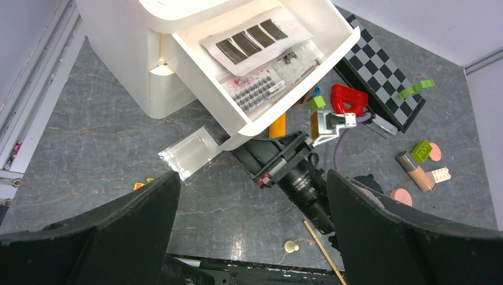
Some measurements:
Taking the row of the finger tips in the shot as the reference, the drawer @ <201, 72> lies above it.
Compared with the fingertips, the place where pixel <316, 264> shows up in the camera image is lower.
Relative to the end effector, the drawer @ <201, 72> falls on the left.
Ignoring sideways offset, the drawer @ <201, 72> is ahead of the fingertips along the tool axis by 15.1 centimetres.
